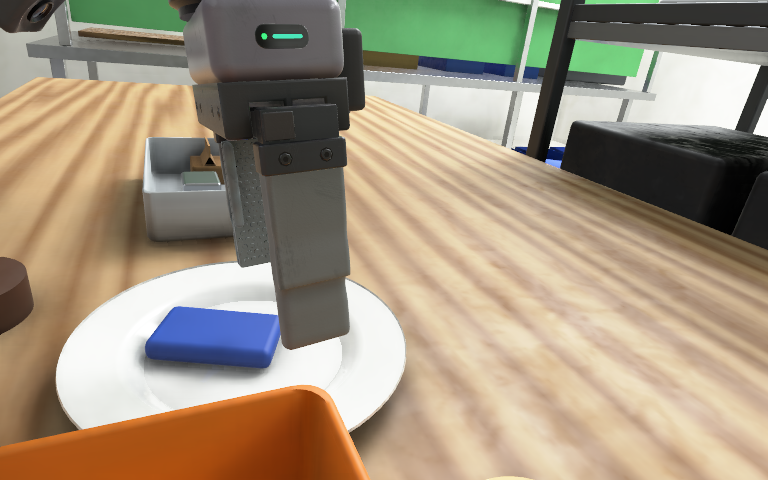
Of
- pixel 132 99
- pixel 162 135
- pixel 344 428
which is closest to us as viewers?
pixel 344 428

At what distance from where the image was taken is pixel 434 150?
3.045 feet

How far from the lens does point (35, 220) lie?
17.71 inches

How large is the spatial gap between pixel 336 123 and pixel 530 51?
372.3cm

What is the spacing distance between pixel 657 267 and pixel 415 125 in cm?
77.2

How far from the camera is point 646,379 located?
32.2cm

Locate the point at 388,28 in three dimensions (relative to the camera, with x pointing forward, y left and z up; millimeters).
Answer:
(2965, -29, 1342)

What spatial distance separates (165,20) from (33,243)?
2516 millimetres

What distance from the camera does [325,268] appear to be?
18.2 cm

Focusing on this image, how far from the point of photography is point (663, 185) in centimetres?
86.8

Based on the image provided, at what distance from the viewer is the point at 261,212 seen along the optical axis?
0.906 feet

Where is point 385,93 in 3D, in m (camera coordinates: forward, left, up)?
(5.057, -0.016, 1.585)

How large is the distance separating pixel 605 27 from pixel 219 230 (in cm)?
76.4

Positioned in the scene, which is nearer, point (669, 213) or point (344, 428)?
point (344, 428)

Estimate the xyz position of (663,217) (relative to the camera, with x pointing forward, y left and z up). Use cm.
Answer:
(67.6, -40.4, 3.3)

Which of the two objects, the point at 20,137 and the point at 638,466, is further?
the point at 20,137

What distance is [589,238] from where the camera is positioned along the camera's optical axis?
0.564 meters

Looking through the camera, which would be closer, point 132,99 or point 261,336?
point 261,336

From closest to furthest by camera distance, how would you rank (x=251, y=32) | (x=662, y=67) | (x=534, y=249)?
(x=251, y=32) → (x=534, y=249) → (x=662, y=67)

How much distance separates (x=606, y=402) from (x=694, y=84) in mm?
5406

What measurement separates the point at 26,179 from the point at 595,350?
0.628m

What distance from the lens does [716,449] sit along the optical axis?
269 millimetres

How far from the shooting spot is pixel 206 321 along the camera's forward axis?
29.8 centimetres
